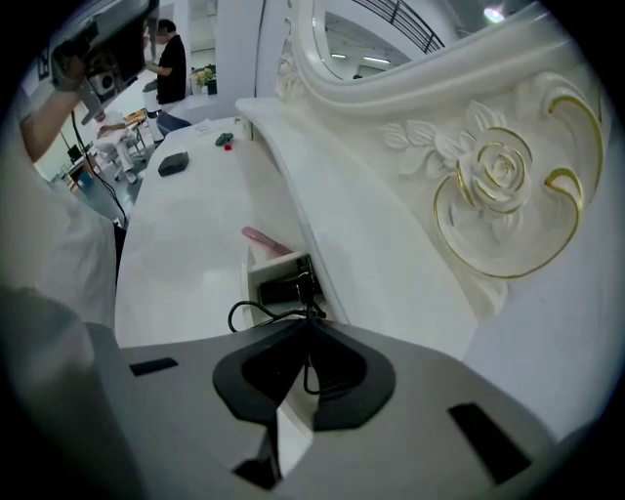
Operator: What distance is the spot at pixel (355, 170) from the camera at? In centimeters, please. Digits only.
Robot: 17.5
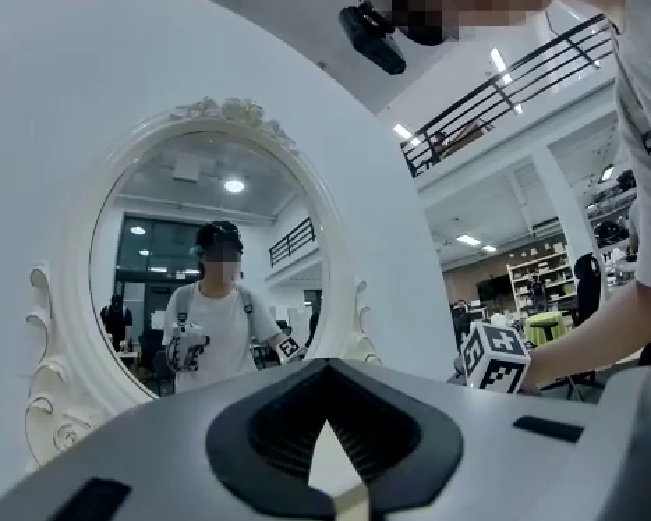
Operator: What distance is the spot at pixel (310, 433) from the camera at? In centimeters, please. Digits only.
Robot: 8.4
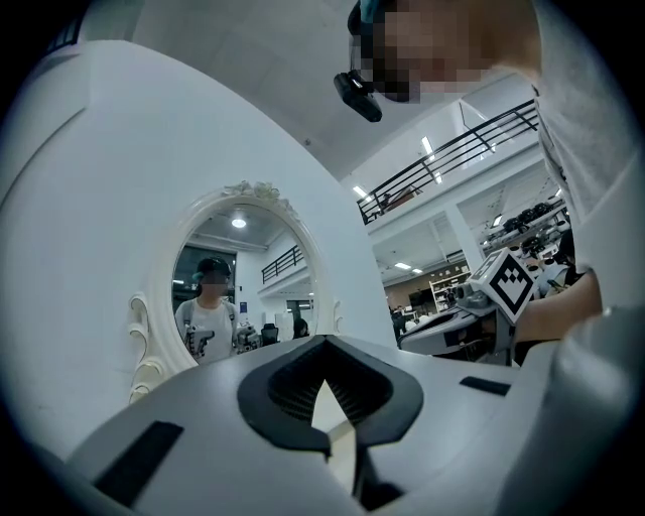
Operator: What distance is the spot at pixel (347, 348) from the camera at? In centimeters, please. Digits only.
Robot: 8.0
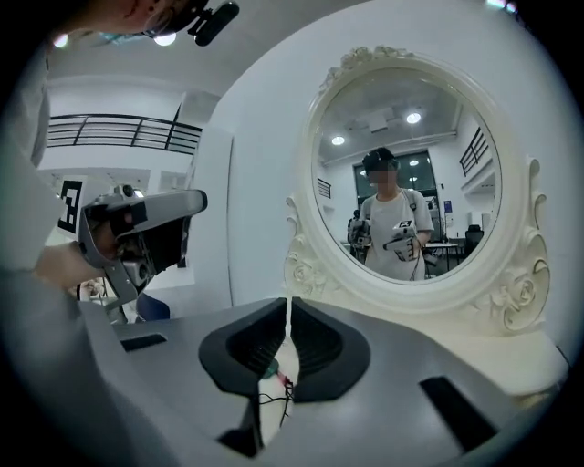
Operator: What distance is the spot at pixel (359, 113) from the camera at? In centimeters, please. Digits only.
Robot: 29.2
